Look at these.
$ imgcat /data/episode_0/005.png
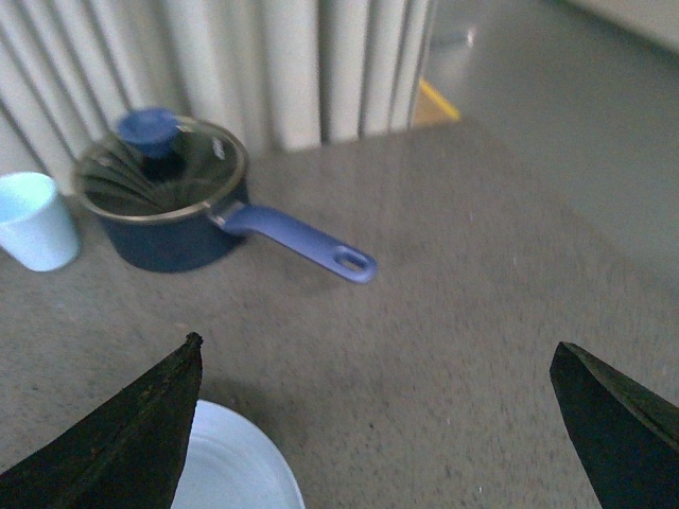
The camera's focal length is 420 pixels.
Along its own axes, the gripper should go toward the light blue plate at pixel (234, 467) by 8.6 cm left and 22.1 cm down.
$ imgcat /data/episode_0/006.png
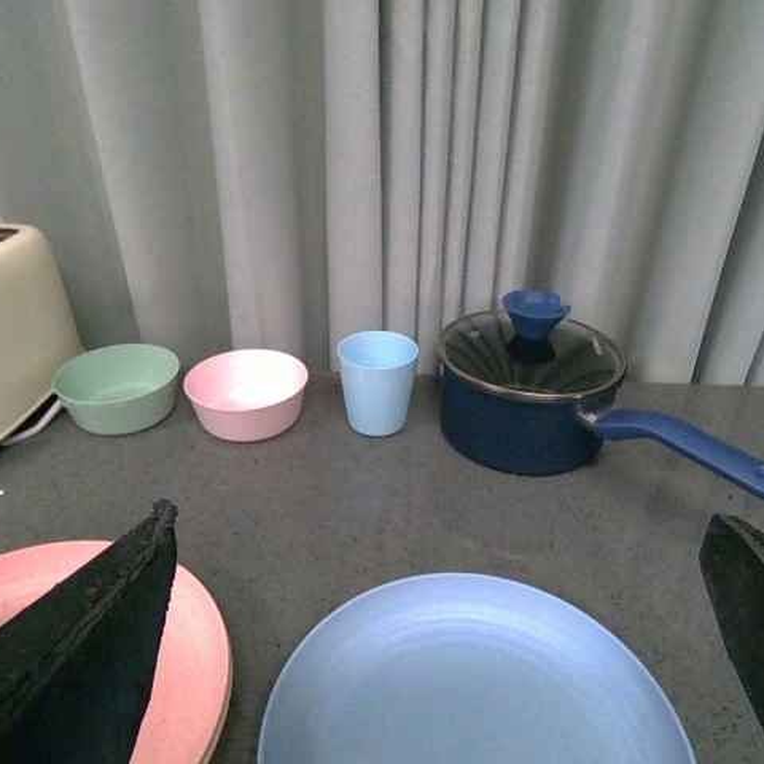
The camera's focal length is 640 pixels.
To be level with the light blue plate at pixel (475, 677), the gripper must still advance 16.7 cm.
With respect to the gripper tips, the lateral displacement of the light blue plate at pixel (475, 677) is 4.7 cm right.
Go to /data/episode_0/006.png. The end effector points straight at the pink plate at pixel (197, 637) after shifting 11.8 cm left and 24.5 cm down.
